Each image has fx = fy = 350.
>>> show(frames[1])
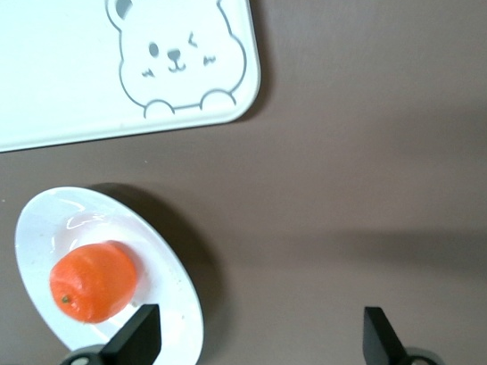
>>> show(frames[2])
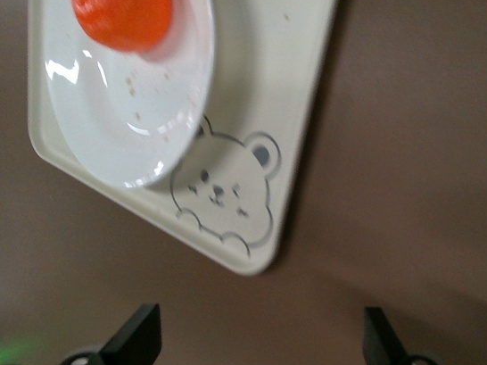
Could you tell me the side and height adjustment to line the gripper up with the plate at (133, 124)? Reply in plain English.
Move 5.5 in left and 4.0 in up to align with the plate at (133, 124).
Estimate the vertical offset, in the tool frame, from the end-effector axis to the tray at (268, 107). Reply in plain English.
The tray at (268, 107) is 4.3 in up.
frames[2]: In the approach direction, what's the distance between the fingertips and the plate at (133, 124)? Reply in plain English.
About 7.4 in along the axis.
